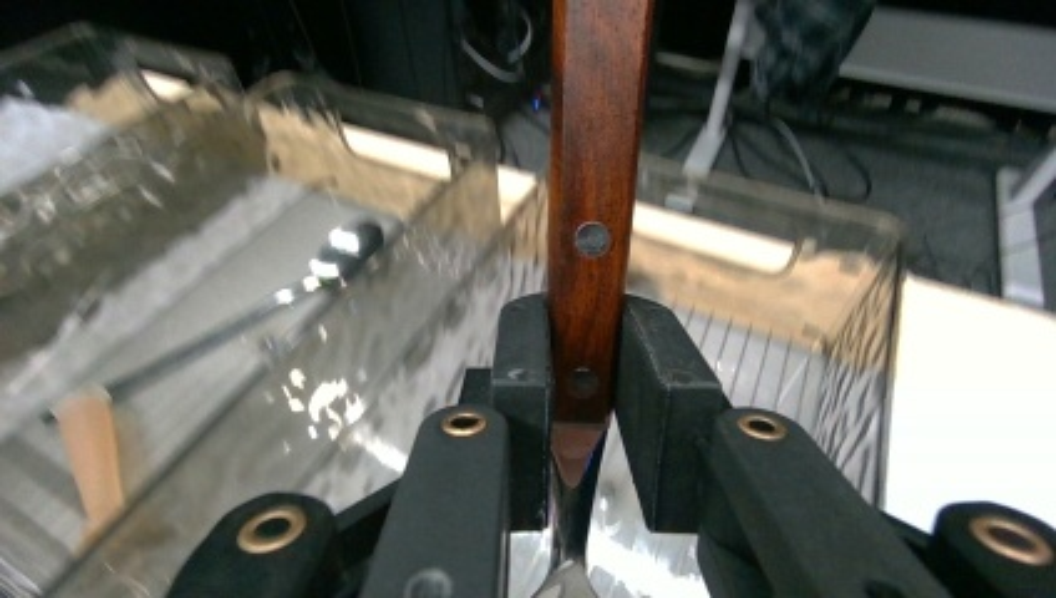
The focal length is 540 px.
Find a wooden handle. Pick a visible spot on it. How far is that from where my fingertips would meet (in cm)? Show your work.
Where the fingertips would meet: pixel (570, 330), depth ≈ 11.2 cm
Wooden handle: pixel (603, 28), depth ≈ 7.3 cm
Forward = object depth − fingertip depth = 7.3 − 11.2 = -3.9 cm
Right of the fingertips ≈ 0.2 cm
Down from the fingertips ≈ -4.3 cm
Straight-line distance = √(forward² + right² + down²) = √((-3.9)² + 0.2² + (-4.3)²) = 5.8 cm
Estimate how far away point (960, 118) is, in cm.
163.3
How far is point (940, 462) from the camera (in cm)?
24.2
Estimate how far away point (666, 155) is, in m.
1.509
